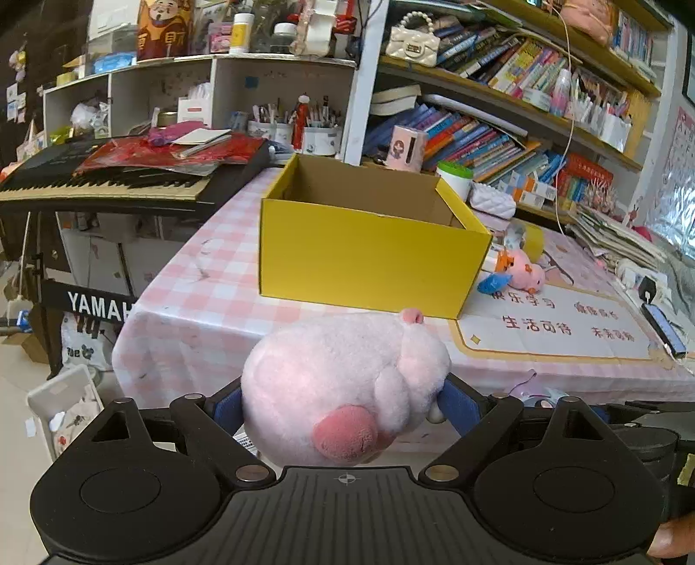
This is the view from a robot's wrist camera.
- What distance separates point (x=488, y=90) from the camera?
A: 64 cm
B: 136 cm
- A
- What distance separates point (x=323, y=427) from the camera?
A: 10 cm
B: 15 cm
- A
- What distance separates point (x=353, y=172) from the camera?
A: 48 cm
B: 25 cm
- A
- What distance separates point (x=500, y=142) from the camera?
A: 52 cm
B: 77 cm
- B
- What distance separates point (x=251, y=256) from the camera?
A: 60 cm
B: 29 cm
C: 42 cm
D: 20 cm
- C
- What distance separates point (x=262, y=68) from the camera?
A: 29 cm
B: 49 cm
C: 84 cm
D: 17 cm
- C
- Estimate the camera's range to point (x=247, y=230).
A: 48 cm
B: 92 cm
- A
- distance point (x=247, y=230) and point (x=488, y=90)
A: 47 cm
B: 98 cm
C: 68 cm
D: 141 cm
- C
